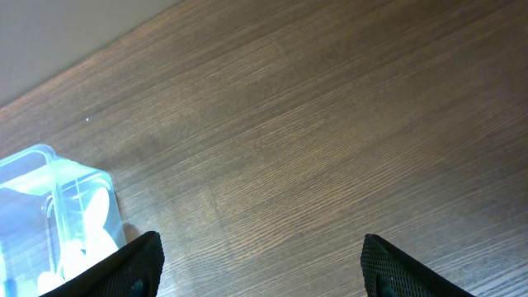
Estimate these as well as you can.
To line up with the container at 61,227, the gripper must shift left.
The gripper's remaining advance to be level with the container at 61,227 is 12.3 centimeters.
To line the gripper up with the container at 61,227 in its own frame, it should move 18.9 centimeters left and 10.1 centimeters down.
